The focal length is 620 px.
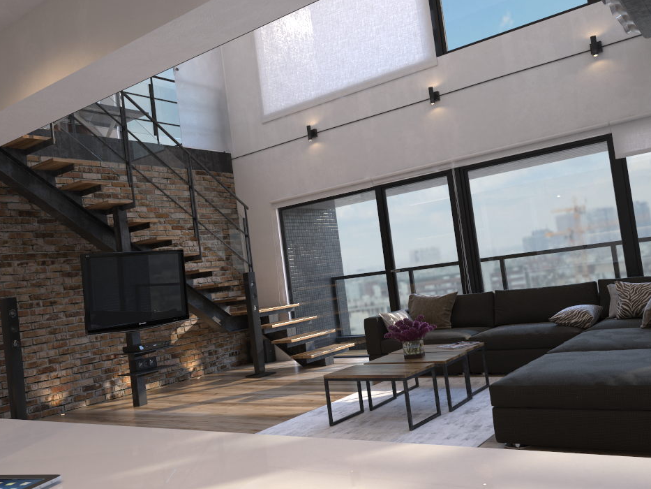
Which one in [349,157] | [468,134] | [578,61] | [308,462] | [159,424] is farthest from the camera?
[349,157]

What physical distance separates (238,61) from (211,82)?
50 centimetres

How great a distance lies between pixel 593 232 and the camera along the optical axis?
19.9 ft

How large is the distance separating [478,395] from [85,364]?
164 inches

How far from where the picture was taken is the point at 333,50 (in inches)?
303

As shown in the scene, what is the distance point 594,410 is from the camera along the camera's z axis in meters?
3.00

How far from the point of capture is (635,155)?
5.83 meters

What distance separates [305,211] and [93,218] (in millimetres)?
2782

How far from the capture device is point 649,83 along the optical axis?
567 cm

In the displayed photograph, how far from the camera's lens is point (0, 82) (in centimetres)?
361

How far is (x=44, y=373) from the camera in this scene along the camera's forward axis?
6.18 m

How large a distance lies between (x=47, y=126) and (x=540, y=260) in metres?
5.33

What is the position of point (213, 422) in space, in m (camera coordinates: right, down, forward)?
(-0.89, 1.40, 4.87)

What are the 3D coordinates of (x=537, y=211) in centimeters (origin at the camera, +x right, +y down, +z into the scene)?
(219, -34, 638)

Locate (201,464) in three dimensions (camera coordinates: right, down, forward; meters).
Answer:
(-0.22, 0.39, 1.11)

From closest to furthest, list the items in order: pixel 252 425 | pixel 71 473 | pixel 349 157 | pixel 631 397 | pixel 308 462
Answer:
pixel 308 462 < pixel 71 473 < pixel 631 397 < pixel 252 425 < pixel 349 157

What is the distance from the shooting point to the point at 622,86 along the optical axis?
229 inches

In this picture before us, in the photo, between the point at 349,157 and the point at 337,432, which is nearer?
the point at 337,432

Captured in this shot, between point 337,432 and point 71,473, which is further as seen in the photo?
point 337,432

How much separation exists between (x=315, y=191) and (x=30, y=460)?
6685mm

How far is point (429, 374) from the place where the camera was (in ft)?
19.1

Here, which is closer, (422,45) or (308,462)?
(308,462)

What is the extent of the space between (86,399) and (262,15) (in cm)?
509
